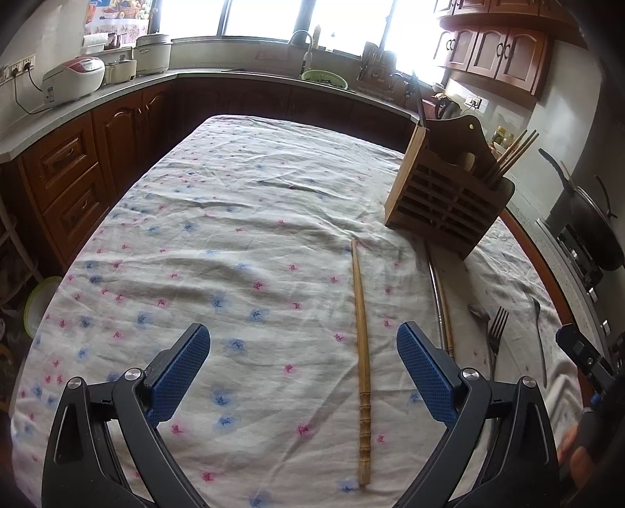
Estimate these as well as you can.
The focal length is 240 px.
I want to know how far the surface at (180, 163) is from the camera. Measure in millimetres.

around 310 millimeters

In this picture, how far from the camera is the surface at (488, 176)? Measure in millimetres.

around 252 millimeters

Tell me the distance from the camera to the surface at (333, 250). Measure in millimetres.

around 247 millimeters

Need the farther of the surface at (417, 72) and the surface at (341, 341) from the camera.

the surface at (417, 72)

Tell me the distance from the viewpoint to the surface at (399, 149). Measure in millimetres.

around 1267 millimeters

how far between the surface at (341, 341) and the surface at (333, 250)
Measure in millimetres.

around 99 millimeters

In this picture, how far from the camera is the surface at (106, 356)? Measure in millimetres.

around 121 millimeters

